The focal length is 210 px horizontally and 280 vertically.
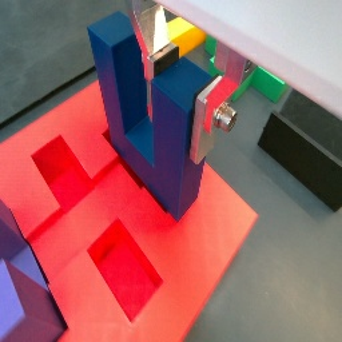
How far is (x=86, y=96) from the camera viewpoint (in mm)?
260

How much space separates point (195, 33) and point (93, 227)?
1.116 ft

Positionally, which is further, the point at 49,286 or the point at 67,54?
the point at 67,54

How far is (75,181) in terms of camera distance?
258 millimetres

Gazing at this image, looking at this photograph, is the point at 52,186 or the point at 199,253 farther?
the point at 52,186

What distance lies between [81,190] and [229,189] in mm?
171

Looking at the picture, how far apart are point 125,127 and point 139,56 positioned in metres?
0.05

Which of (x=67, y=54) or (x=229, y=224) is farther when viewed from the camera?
(x=67, y=54)

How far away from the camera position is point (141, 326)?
0.509 ft

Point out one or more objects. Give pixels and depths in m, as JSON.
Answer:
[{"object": "board", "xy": [202, 254], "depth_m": 0.182}]

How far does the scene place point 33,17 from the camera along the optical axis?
1.022 ft

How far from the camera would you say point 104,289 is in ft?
0.54

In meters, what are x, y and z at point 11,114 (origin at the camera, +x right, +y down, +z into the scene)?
(-0.228, -0.064, 0.303)

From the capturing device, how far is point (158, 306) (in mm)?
162

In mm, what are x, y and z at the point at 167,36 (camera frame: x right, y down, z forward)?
(0, -65, 134)

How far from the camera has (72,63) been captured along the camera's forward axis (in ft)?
1.14

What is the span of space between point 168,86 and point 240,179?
192mm

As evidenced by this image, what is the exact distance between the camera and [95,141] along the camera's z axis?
0.758 feet
